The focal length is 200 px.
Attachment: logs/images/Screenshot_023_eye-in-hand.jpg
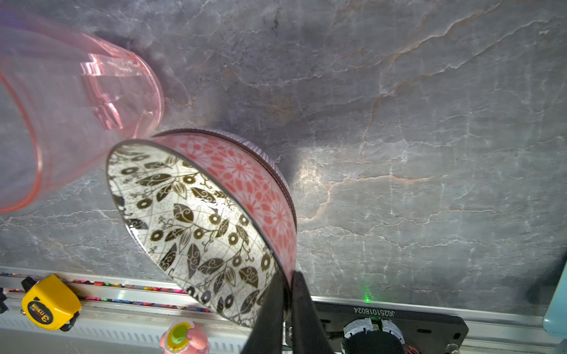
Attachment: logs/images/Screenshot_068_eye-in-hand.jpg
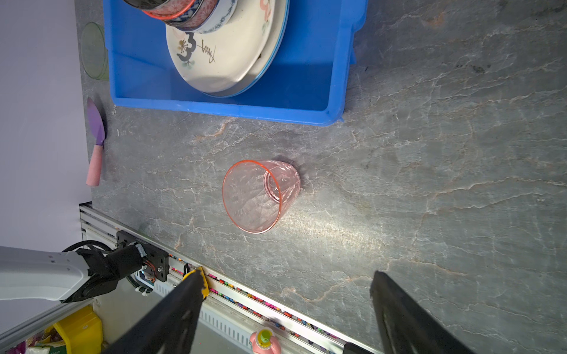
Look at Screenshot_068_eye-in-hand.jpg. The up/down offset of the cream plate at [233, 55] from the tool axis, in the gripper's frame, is 97 mm up.
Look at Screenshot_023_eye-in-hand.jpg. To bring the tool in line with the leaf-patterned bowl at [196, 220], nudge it left.
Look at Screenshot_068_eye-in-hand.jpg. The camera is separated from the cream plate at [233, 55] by 278 mm.
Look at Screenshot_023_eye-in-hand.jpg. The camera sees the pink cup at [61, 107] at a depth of 81 mm.
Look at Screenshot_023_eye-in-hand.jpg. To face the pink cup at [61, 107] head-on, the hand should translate 91 mm left and 73 mm up.
